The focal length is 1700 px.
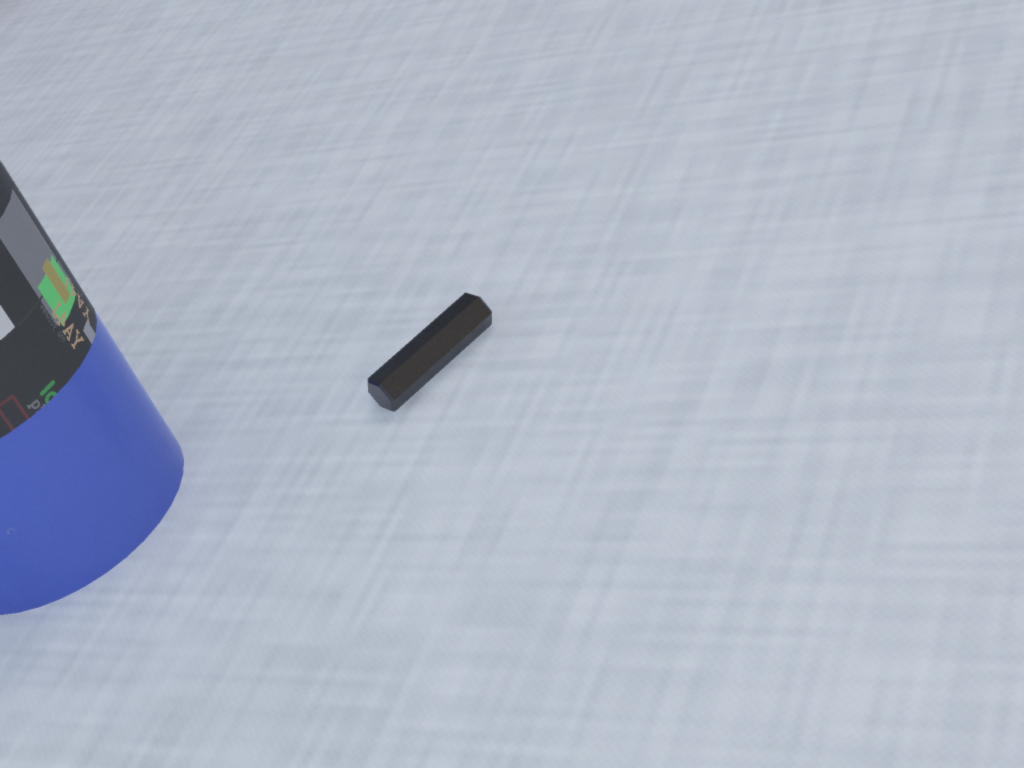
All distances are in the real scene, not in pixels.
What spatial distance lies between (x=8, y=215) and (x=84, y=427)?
4.5 centimetres

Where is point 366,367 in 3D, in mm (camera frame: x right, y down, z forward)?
(-33, -4, 380)

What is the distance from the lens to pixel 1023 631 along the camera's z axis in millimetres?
259

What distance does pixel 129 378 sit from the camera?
362mm

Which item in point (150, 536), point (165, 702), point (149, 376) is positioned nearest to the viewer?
point (165, 702)

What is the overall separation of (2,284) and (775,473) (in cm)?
15.0

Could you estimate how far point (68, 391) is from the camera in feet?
1.114

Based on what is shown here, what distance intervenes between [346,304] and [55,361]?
0.086 meters

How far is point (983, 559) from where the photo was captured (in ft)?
0.894

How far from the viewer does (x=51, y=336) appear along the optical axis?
1.101 feet

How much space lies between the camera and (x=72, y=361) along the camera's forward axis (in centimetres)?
34.1

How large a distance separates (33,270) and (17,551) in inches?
2.28

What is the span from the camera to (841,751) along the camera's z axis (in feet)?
0.832

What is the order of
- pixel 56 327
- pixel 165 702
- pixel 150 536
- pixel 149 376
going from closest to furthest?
pixel 165 702, pixel 56 327, pixel 150 536, pixel 149 376

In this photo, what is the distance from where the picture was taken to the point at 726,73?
42.4 centimetres

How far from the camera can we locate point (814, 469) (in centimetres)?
30.3

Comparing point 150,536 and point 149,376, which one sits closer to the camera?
point 150,536

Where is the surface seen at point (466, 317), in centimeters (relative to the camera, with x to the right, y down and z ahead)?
(-1.0, -1.4, 36.8)

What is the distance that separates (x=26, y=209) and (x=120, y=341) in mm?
94

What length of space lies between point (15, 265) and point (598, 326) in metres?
0.119

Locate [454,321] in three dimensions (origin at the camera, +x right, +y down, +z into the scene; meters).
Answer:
(-0.012, -0.014, 0.367)

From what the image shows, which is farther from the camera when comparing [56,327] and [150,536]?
[150,536]

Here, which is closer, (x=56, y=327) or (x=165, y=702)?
(x=165, y=702)
